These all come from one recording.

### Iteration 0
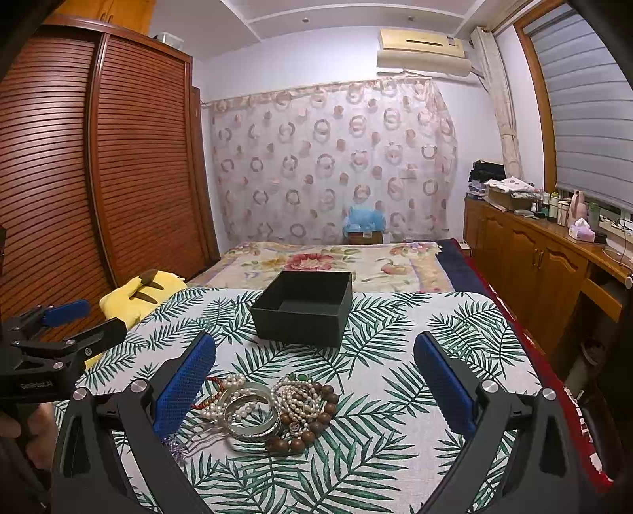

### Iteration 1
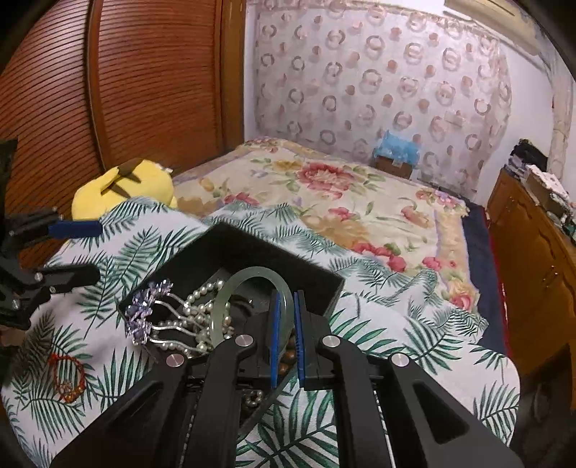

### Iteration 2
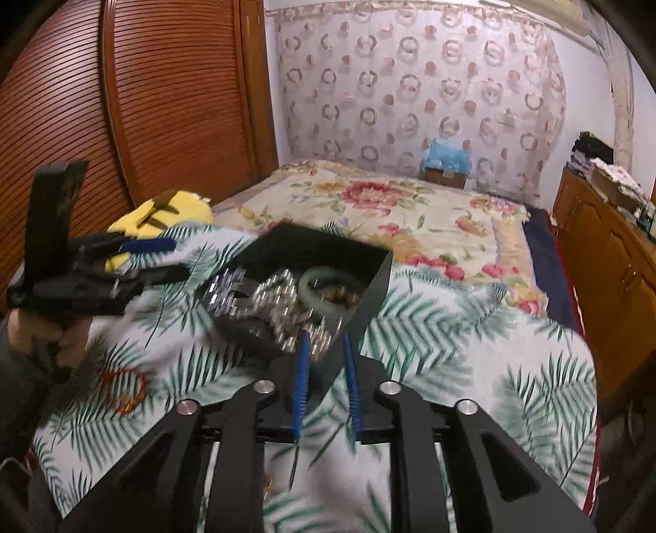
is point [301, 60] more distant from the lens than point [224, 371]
yes
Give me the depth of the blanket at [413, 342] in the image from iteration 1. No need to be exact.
17 centimetres
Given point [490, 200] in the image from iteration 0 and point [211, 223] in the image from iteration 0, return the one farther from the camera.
point [211, 223] in the image from iteration 0
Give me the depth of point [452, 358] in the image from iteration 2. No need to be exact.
19 centimetres
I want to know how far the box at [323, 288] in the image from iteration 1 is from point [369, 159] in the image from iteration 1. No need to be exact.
191 centimetres
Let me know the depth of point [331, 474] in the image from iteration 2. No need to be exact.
13 centimetres
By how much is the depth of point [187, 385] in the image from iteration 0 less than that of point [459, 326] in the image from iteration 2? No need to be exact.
13 centimetres
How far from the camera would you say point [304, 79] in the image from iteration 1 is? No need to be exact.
155 centimetres
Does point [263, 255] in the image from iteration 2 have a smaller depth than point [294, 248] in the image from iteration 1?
yes
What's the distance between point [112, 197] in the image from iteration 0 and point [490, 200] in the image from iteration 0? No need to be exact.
237 centimetres
